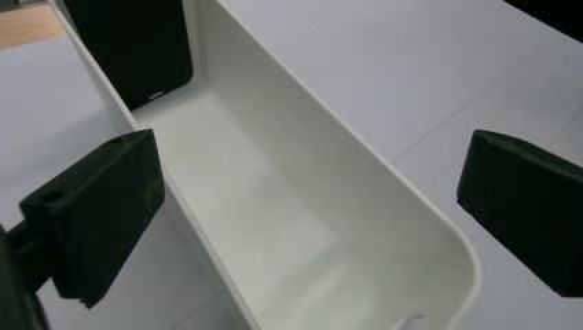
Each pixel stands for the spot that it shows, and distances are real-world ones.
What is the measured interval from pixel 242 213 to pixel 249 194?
0.66 inches

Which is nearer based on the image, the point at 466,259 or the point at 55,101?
the point at 466,259

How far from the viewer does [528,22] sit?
501 mm

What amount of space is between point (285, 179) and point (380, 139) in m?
0.110

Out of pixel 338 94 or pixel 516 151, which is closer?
pixel 516 151

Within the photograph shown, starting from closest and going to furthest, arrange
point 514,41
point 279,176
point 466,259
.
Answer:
point 466,259 → point 279,176 → point 514,41

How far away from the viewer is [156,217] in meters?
0.208

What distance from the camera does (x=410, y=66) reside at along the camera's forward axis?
36.7cm

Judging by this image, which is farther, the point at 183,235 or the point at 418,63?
the point at 418,63

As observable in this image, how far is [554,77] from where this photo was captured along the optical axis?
412 mm

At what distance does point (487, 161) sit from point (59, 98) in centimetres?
31.0

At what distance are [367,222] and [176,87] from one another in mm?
210

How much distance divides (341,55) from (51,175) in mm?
307

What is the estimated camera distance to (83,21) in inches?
7.43

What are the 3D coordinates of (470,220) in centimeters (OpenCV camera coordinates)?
(15.5, 4.8, 25.3)

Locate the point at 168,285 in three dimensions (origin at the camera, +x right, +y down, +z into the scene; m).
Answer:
(-0.076, 0.076, 0.185)

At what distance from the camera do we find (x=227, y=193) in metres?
0.226

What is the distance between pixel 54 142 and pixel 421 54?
16.07 inches

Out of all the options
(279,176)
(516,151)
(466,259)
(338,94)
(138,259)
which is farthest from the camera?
(338,94)

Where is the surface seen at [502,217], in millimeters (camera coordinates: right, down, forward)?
(54, 14, 75)

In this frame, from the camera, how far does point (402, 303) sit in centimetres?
16.5

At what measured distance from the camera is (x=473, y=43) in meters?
0.427

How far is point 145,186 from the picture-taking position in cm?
7.9
